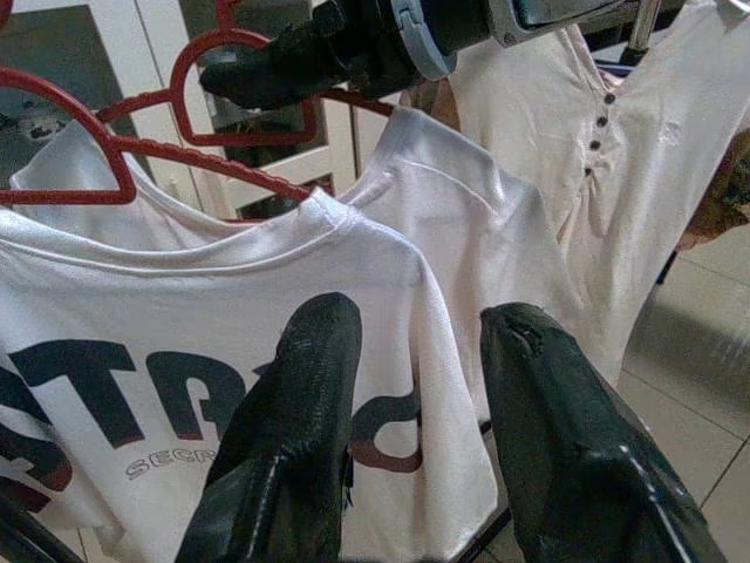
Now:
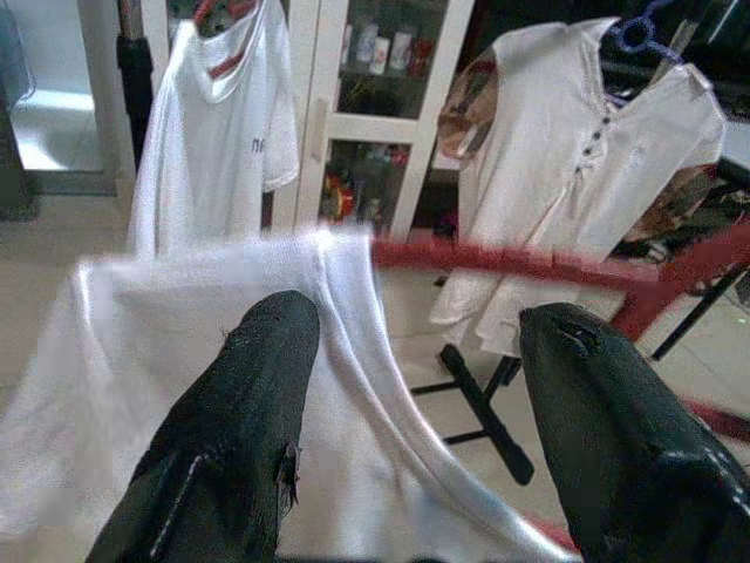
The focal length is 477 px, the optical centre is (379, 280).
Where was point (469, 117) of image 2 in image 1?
hidden
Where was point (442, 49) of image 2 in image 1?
hidden
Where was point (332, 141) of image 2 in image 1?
[240, 210]
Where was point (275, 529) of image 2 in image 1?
on the gripper
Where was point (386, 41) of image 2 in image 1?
hidden
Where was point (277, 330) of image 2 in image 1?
on the gripper
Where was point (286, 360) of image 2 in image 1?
on the gripper
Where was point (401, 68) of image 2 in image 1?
hidden
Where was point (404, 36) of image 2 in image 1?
hidden
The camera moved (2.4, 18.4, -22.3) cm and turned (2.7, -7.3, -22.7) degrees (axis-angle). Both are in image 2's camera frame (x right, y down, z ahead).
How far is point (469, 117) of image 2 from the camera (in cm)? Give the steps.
Same point in image 1: hidden, so can't triangulate
Depth by eye: about 77.7 cm
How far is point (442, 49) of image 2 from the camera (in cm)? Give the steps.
Same point in image 1: hidden, so can't triangulate
Depth by eye: about 113.3 cm
